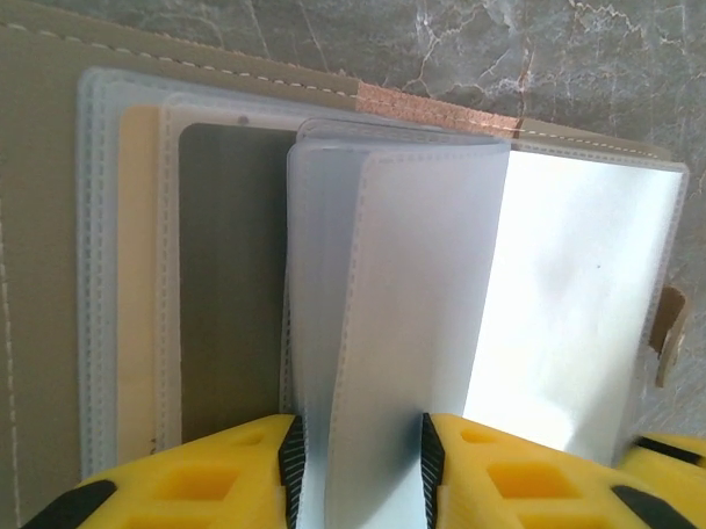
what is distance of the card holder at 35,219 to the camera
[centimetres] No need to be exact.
7
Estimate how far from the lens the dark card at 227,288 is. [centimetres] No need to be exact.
9
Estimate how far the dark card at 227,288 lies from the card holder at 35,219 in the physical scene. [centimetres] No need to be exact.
3
